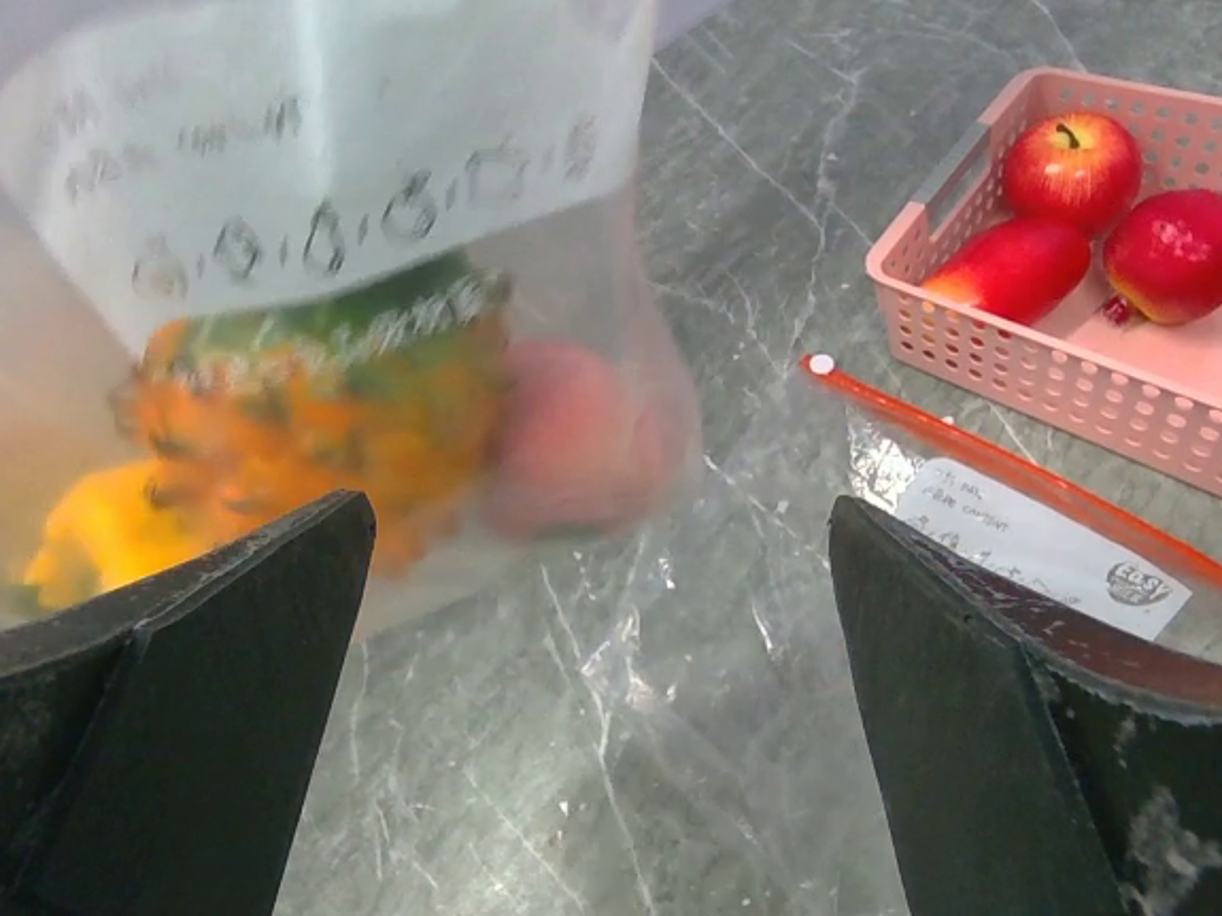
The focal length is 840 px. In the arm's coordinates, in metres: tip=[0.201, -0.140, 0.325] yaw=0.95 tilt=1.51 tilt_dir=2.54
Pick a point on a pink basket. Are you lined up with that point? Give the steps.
Pink basket: pixel (1169, 396)
Going straight down, the gripper lands at: (797, 836)
Gap right in the image ≈ 0.200 m
Gap up in the image ≈ 0.168 m
Image right, in the arm's axes = (cos(yaw), sin(yaw)) = (cos(0.95), sin(0.95)) = (0.582, 0.813)
Image up, in the arm's axes = (-sin(yaw), cos(yaw)) = (-0.813, 0.582)
Move = gap right · image right + gap up · image up = 0.200 · (0.582, 0.813) + 0.168 · (-0.813, 0.582) = (-0.020, 0.260) m
Goal = tip + move = (0.201, -0.140) + (-0.020, 0.260) = (0.181, 0.120) m
Length of the move = √((-0.020)² + 0.260²) = 0.261 m
Lined up (within 0.02 m)? 0.261 ≥ 0.02, so no
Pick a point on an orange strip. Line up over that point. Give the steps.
Orange strip: pixel (1055, 492)
Going straight down, the gripper lands at: (797, 836)
Gap right in the image ≈ 0.159 m
Gap up in the image ≈ 0.165 m
Image right, in the arm's axes = (cos(yaw), sin(yaw)) = (cos(0.95), sin(0.95)) = (0.582, 0.813)
Image up, in the arm's axes = (-sin(yaw), cos(yaw)) = (-0.813, 0.582)
Move = gap right · image right + gap up · image up = 0.159 · (0.582, 0.813) + 0.165 · (-0.813, 0.582) = (-0.042, 0.225) m
Goal = tip + move = (0.201, -0.140) + (-0.042, 0.225) = (0.159, 0.085) m
Length of the move = √((-0.042)² + 0.225²) = 0.229 m
Lined up before the move (within 0.02 m)? 0.229 ≥ 0.02, so no
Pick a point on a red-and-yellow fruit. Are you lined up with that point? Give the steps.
Red-and-yellow fruit: pixel (1019, 268)
Going straight down, the gripper lands at: (797, 836)
Gap right in the image ≈ 0.164 m
Gap up in the image ≈ 0.286 m
Image right, in the arm's axes = (cos(yaw), sin(yaw)) = (cos(0.95), sin(0.95)) = (0.582, 0.813)
Image up, in the arm's axes = (-sin(yaw), cos(yaw)) = (-0.813, 0.582)
Move = gap right · image right + gap up · image up = 0.164 · (0.582, 0.813) + 0.286 · (-0.813, 0.582) = (-0.137, 0.300) m
Goal = tip + move = (0.201, -0.140) + (-0.137, 0.300) = (0.064, 0.160) m
Length of the move = √((-0.137)² + 0.300²) = 0.330 m
Lined up (within 0.02 m)? 0.330 ≥ 0.02, so no
